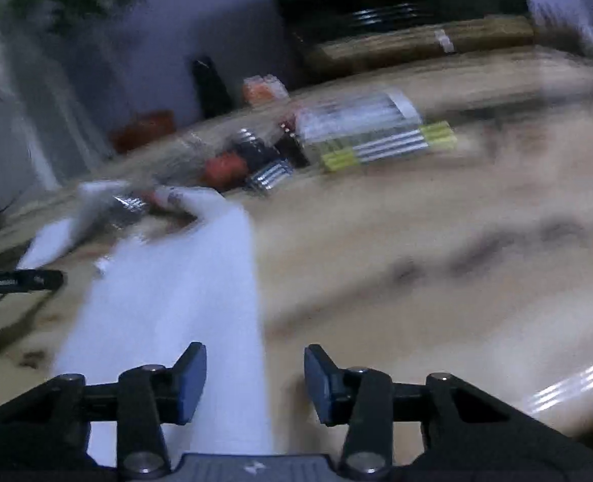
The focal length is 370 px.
Query: the depth at the point at [277, 418]?
Result: Roughly 156 mm.
Query: What's the distance from my viewpoint to the point at [157, 278]?
Result: Roughly 260 mm.
Query: From where this photo was taken, how far away is the point at [497, 391]?
Result: Roughly 136 mm.
Query: How far does the point at [488, 226] lie from the point of view of this shot?
Result: Roughly 227 mm.
Query: quick check: the point at [45, 89] or the point at [379, 91] closer to cam?
Result: The point at [379, 91].
